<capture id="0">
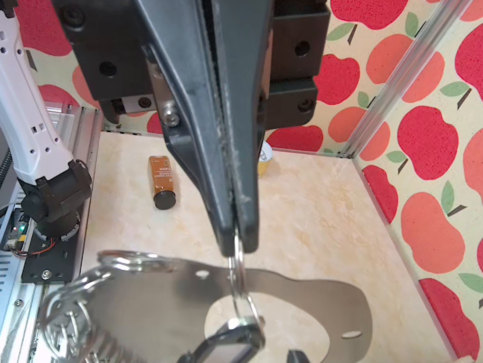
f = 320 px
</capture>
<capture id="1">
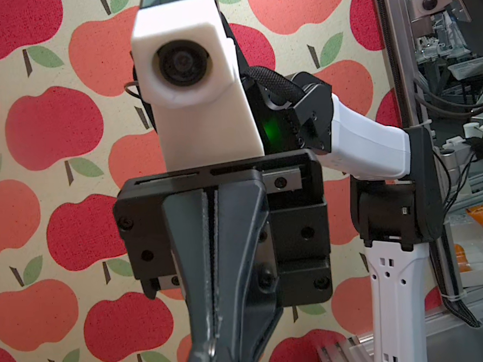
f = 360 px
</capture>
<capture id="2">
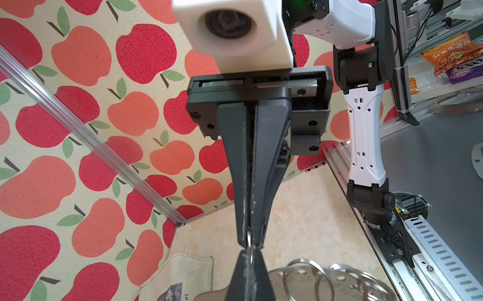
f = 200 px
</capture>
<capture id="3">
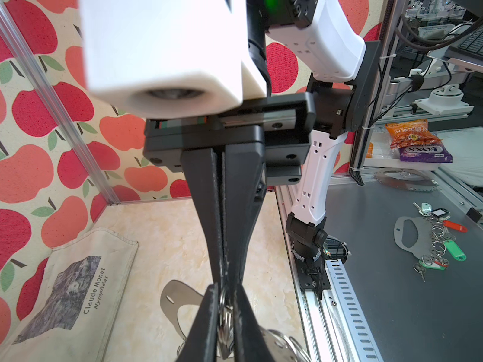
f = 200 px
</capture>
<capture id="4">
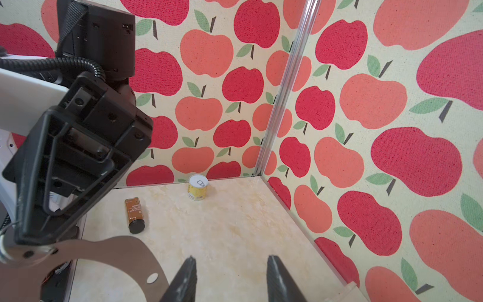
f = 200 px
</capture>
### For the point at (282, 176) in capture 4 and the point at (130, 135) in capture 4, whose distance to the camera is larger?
The point at (282, 176) in capture 4.

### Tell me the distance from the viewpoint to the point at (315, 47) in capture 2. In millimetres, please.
Maybe 590 millimetres.

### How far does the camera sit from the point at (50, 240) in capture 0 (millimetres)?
Close to 529 millimetres.

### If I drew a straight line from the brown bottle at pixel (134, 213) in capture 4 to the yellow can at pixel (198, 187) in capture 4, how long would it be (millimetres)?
225 millimetres

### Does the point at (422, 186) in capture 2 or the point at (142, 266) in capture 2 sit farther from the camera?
The point at (142, 266) in capture 2.

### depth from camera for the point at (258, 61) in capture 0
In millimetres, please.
The point at (258, 61) in capture 0 sits about 93 millimetres away.

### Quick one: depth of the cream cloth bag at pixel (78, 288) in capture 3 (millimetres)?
About 469 millimetres from the camera.

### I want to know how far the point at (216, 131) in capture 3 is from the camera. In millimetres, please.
The depth is 115 millimetres.

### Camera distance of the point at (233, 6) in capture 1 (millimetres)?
649 millimetres.

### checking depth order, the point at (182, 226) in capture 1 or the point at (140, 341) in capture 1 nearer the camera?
the point at (182, 226) in capture 1

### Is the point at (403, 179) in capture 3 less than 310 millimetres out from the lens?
No

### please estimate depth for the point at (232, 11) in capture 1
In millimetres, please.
Estimated at 651 millimetres.

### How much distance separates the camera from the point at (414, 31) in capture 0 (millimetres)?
The camera is 777 millimetres from the point at (414, 31) in capture 0.

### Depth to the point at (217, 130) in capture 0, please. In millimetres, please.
The camera is 84 millimetres from the point at (217, 130) in capture 0.

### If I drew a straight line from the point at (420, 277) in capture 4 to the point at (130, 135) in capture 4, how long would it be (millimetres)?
Roughly 695 millimetres in a straight line.

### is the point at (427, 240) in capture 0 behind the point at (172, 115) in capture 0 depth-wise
Yes

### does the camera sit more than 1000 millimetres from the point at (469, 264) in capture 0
No

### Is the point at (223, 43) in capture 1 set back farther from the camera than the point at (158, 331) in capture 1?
No

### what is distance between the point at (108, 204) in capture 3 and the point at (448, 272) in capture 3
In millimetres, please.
Somewhere around 1133 millimetres.

